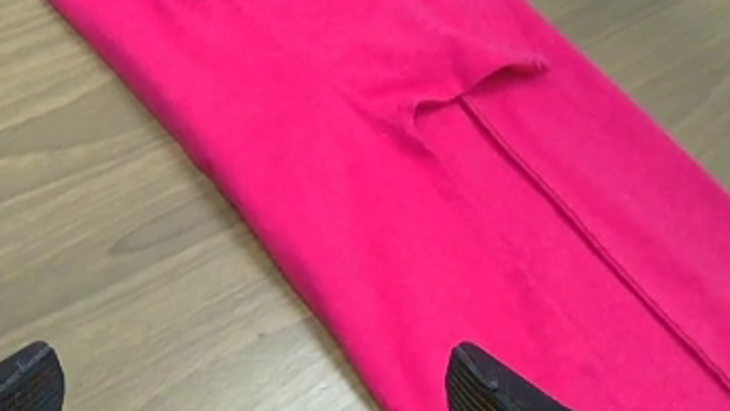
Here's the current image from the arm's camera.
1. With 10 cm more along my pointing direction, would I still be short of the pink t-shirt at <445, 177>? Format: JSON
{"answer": true}
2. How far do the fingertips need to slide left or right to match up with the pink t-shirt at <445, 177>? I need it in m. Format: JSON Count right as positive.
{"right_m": 0.089}
